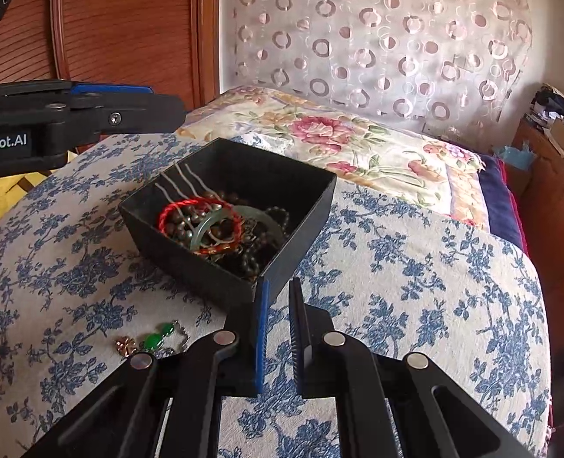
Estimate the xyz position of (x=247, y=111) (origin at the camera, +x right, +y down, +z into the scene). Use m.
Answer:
(-0.156, -0.539, 1.140)

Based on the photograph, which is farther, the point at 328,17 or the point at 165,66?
the point at 328,17

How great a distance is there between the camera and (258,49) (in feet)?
5.869

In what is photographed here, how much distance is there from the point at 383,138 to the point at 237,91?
0.778 m

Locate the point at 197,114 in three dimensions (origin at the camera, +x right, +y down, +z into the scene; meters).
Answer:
(-0.361, -0.491, 1.036)

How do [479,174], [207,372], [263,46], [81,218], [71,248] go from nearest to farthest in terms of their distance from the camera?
[207,372] → [71,248] → [81,218] → [479,174] → [263,46]

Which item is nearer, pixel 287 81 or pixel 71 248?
pixel 71 248

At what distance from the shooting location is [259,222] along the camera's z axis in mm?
212

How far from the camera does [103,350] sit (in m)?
0.149

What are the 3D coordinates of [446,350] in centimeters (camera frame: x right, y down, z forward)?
(12.7, 9.5, 16.3)

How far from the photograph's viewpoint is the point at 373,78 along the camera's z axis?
5.353 feet

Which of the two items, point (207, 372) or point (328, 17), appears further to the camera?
point (328, 17)

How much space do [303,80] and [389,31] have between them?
0.783 metres

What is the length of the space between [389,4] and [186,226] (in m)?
1.978

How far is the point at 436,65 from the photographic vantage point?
53.89 inches

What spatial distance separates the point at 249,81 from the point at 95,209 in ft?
7.028

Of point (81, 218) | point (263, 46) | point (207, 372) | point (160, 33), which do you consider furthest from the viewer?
point (263, 46)

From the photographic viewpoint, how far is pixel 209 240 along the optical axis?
8.03 inches

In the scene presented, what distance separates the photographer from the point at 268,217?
0.673 ft

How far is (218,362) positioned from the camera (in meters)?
0.071

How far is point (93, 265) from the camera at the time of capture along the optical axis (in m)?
0.202

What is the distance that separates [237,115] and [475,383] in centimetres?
117.6

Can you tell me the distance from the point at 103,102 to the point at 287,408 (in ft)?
0.604
